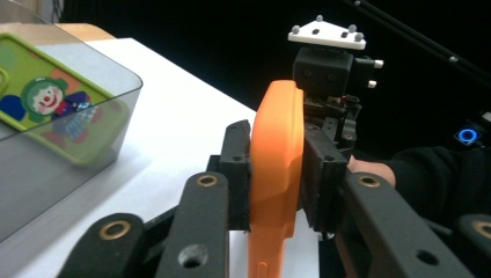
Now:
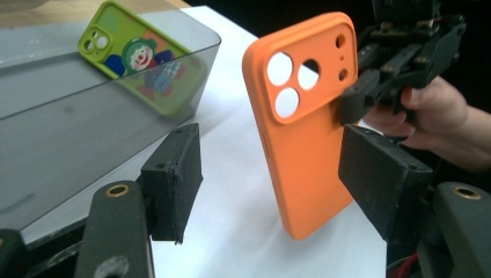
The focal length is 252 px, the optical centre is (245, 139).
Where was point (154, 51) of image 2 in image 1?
[64, 92]
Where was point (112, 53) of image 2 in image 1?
[9, 94]
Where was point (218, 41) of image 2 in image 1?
[139, 84]
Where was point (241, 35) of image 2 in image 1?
[170, 69]
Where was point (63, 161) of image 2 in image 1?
out of view
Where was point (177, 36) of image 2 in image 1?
[93, 76]
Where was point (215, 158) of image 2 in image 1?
[142, 207]
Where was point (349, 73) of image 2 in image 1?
hidden
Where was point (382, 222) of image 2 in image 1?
on the gripper
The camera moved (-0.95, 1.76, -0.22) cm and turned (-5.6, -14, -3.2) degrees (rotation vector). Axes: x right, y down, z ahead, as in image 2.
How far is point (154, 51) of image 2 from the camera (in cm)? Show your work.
In image 1: (64, 92)
Lens distortion: small
With the camera's turn undone = (64, 92) rotated by (5.6, 14, 3.2) degrees = (145, 66)
Shift in y = 66 - 51 = 15 px
Pixels from centre = 66 - 139 = -73 px
Depth = (focal length · move down - pixels from centre · move ahead) / shift = (252 · 1.76 - (-73) · (-0.22)) / 15 = (443.52 - 16.06) / 15 = 427.46 / 15 = 28.5 cm
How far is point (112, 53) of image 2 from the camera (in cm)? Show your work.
In image 1: (9, 94)
Lens distortion: small
With the camera's turn undone = (9, 94) rotated by (5.6, 14, 3.2) degrees = (104, 68)
Shift in y = 68 - 53 = 15 px
Pixels from centre = 68 - 139 = -71 px
Depth = (focal length · move down - pixels from centre · move ahead) / shift = (252 · 1.76 - (-71) · (-0.22)) / 15 = (443.52 - 15.62) / 15 = 427.9 / 15 = 28.5 cm
